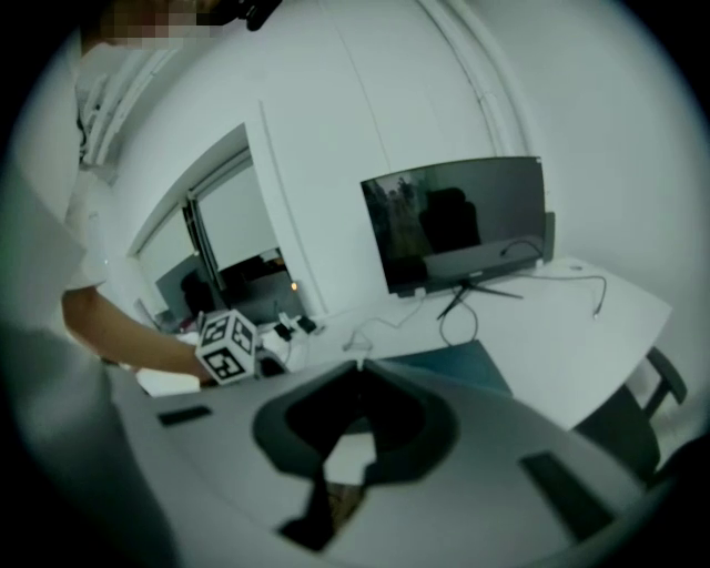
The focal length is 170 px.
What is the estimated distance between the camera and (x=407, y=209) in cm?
44.2

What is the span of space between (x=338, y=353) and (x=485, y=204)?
638 millimetres

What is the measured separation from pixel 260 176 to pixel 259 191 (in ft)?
0.804

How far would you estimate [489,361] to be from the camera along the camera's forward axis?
0.840 feet

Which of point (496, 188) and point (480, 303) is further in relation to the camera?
point (480, 303)

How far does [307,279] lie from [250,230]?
1.761 feet

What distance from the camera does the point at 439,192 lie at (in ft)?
1.348

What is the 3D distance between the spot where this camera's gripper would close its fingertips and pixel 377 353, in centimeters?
39.1

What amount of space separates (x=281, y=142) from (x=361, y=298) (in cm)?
82.2

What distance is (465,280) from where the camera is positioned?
60.5 cm

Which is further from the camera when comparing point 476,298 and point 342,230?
point 342,230

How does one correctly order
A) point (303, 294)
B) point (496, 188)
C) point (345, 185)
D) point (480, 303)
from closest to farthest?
point (496, 188)
point (480, 303)
point (345, 185)
point (303, 294)

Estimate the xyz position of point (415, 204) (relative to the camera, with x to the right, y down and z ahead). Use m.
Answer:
(0.155, -0.210, 0.434)

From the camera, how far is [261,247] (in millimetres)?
931

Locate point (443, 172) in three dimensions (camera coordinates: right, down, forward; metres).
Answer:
(0.227, -0.293, 0.385)

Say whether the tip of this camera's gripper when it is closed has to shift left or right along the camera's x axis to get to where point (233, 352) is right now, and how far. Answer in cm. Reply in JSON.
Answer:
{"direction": "left", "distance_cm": 16.0}

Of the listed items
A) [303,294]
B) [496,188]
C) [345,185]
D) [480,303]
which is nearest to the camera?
[496,188]

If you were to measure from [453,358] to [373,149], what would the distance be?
76.3cm

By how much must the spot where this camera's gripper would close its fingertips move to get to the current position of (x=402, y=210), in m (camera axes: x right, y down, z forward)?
(0.126, -0.249, 0.339)

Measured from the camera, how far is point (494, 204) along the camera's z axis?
40.0 cm

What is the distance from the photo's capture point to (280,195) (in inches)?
25.50

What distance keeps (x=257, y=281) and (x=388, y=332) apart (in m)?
0.628

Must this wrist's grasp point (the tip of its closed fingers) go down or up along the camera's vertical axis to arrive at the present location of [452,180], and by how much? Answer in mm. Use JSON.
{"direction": "up", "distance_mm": 329}

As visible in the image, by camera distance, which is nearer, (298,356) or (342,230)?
(298,356)

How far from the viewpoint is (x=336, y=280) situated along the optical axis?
78.3 cm

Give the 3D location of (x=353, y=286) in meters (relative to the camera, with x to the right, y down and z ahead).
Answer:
(-0.031, 0.034, 0.789)

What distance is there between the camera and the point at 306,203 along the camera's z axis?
2.209 ft
